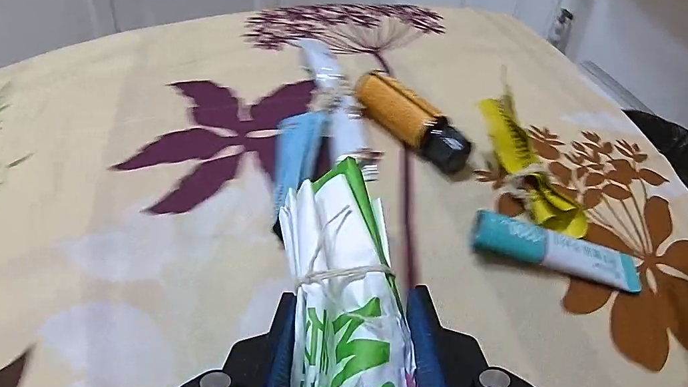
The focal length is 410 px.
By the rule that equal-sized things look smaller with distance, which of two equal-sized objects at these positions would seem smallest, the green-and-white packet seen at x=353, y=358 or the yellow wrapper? the yellow wrapper
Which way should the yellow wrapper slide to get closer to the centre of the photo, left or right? left
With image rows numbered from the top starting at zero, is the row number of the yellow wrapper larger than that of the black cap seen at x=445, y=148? yes
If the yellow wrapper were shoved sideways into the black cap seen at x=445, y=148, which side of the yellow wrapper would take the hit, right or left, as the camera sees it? left
